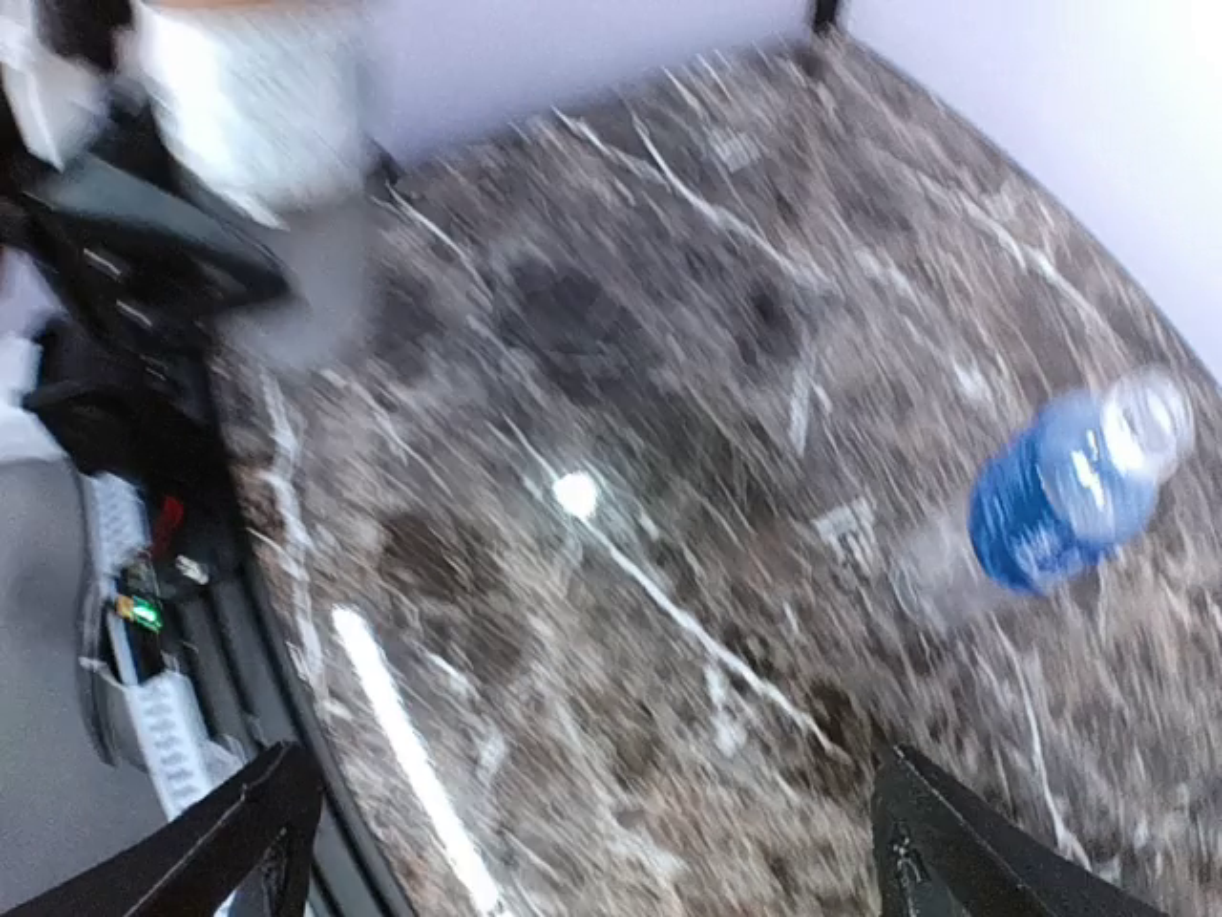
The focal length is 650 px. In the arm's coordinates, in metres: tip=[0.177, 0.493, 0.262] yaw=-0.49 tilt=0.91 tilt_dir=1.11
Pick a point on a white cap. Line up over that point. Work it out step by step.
White cap: pixel (1148, 409)
Where the gripper would land: (618, 774)
Offset right in the picture ~ 0.184 m
Offset up in the picture ~ 0.091 m
Picture right, in the arm's axes = (cos(yaw), sin(yaw)) = (cos(-0.49), sin(-0.49)) = (0.882, -0.471)
Picture up, in the arm's axes = (-sin(yaw), cos(yaw)) = (0.471, 0.882)
Move = offset right * picture right + offset up * picture up = 0.184 * (0.882, -0.471) + 0.091 * (0.471, 0.882) = (0.205, -0.006) m
Goal = tip + move = (0.177, 0.493) + (0.205, -0.006) = (0.382, 0.487) m
Distance to move = sqrt(0.205**2 + (-0.006)**2) = 0.205 m
Lined up before moving (within 0.02 m)? 0.205 >= 0.02, so no
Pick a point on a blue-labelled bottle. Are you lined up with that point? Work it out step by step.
Blue-labelled bottle: pixel (1066, 491)
Where the gripper would land: (618, 774)
Offset right in the picture ~ 0.165 m
Offset up in the picture ~ 0.079 m
Picture right, in the arm's axes = (cos(yaw), sin(yaw)) = (cos(-0.49), sin(-0.49)) = (0.882, -0.471)
Picture up, in the arm's axes = (-sin(yaw), cos(yaw)) = (0.471, 0.882)
Move = offset right * picture right + offset up * picture up = 0.165 * (0.882, -0.471) + 0.079 * (0.471, 0.882) = (0.183, -0.008) m
Goal = tip + move = (0.177, 0.493) + (0.183, -0.008) = (0.360, 0.485) m
Distance to move = sqrt(0.183**2 + (-0.008)**2) = 0.183 m
Lined up (within 0.02 m)? 0.183 >= 0.02, so no
